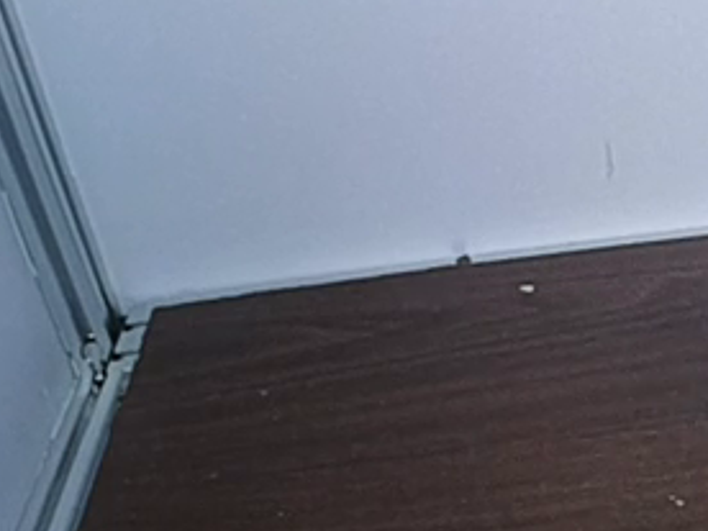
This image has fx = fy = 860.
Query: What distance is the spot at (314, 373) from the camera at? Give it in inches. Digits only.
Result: 15.6
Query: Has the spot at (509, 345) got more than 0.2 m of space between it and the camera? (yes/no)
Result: yes
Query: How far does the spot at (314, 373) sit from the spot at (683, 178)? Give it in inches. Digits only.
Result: 9.5
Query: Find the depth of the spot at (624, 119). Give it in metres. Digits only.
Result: 0.454
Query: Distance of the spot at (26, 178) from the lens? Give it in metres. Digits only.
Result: 0.441
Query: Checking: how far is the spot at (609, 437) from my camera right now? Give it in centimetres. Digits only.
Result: 32.7
